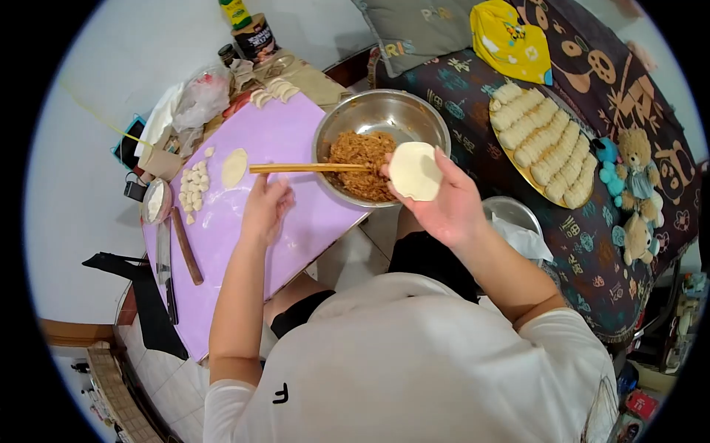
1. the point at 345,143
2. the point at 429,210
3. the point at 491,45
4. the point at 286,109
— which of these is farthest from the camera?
the point at 491,45

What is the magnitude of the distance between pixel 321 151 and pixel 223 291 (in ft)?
0.994

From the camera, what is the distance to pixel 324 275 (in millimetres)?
936

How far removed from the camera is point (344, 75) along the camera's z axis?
1.033 metres

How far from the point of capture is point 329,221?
1.421ft

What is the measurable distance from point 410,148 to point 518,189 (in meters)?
0.506

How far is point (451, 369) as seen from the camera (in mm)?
146

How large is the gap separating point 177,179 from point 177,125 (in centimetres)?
16.2

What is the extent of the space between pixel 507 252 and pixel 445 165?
13.8 centimetres

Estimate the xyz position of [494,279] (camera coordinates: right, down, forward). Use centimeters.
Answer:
(16.7, 7.9, 26.9)

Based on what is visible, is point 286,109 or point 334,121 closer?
point 334,121

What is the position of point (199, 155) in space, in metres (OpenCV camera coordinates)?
(-0.497, -0.190, 0.502)

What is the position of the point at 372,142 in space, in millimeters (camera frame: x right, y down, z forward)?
(3, -152, 422)

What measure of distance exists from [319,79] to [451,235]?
0.534 meters

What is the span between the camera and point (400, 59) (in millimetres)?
603

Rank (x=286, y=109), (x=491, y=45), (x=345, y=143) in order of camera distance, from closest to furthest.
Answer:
(x=345, y=143) < (x=286, y=109) < (x=491, y=45)

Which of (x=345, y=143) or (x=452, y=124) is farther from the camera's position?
(x=452, y=124)

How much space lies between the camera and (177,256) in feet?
1.477

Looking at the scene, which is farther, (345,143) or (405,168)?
(345,143)

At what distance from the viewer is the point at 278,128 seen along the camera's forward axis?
504 mm

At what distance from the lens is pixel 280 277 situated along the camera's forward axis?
0.415m

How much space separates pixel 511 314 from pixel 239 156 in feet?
2.158

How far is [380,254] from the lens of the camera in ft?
3.118
